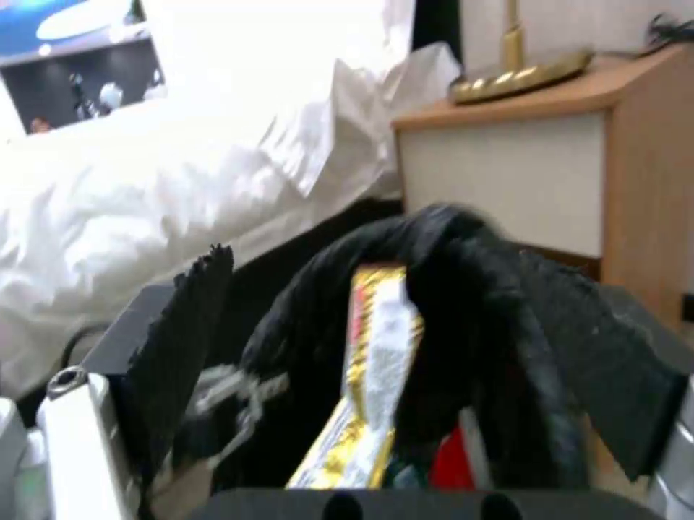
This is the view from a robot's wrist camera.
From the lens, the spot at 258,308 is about 73.1 cm away.
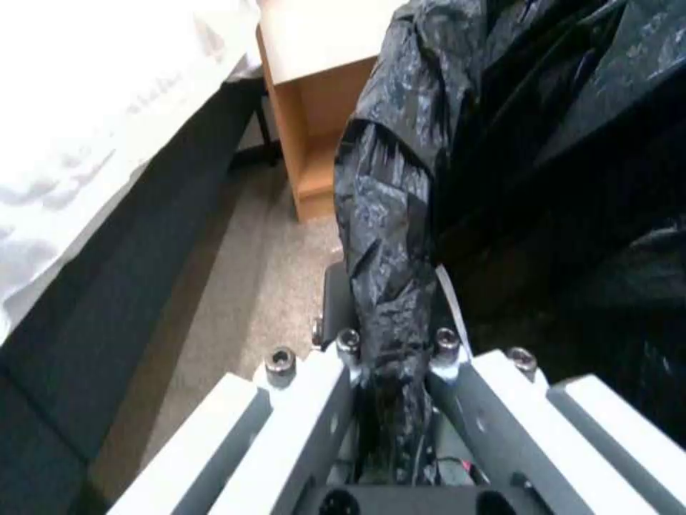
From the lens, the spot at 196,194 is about 60.7 cm away.
